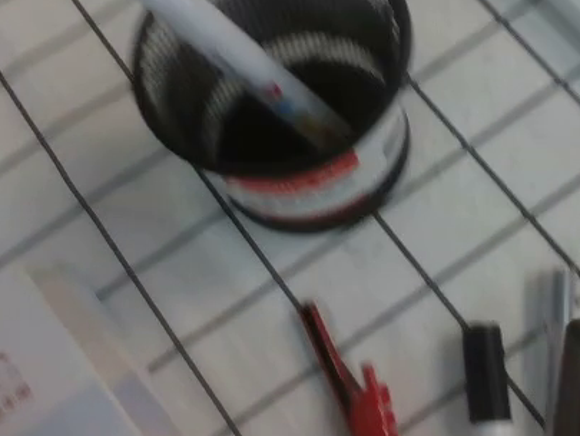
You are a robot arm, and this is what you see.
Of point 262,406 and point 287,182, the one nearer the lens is point 287,182.
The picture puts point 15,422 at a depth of 12.1 inches.
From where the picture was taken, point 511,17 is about 14.5 inches away.
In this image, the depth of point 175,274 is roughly 14.2 inches.
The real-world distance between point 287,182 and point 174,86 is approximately 2.1 inches.
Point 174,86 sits 11.6 inches from the camera.
